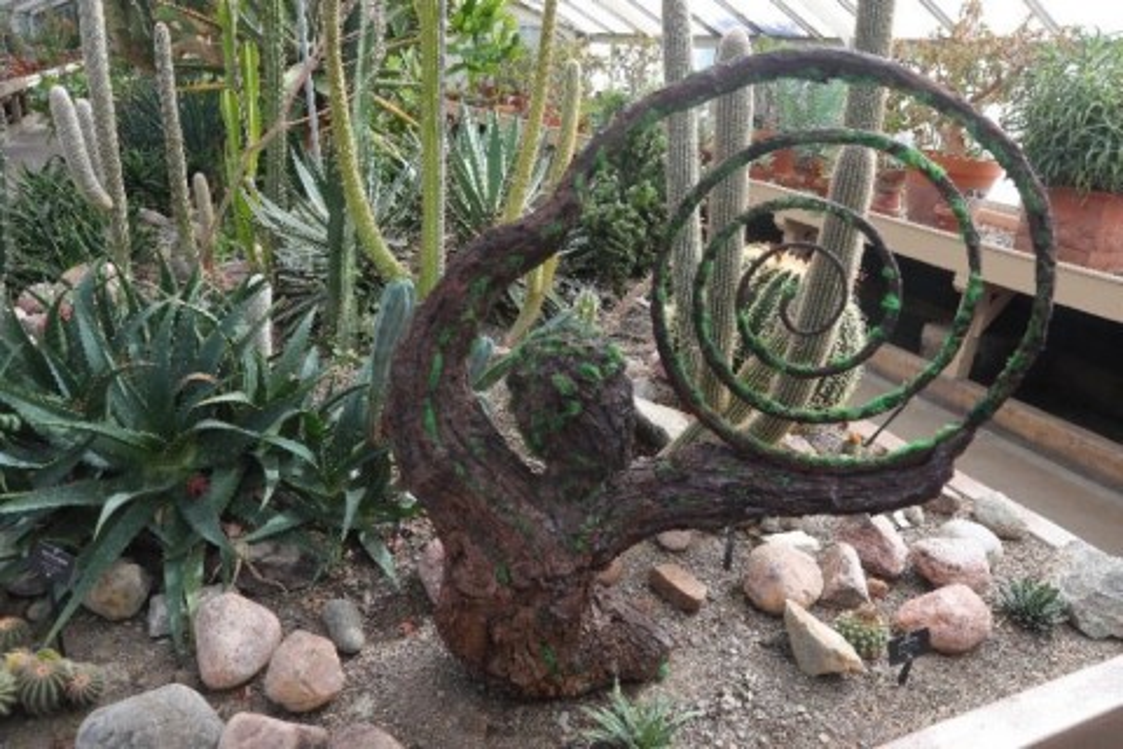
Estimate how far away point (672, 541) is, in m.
2.061
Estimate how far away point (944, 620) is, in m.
1.826
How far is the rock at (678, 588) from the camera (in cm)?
185.8
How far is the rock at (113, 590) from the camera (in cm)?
170.0
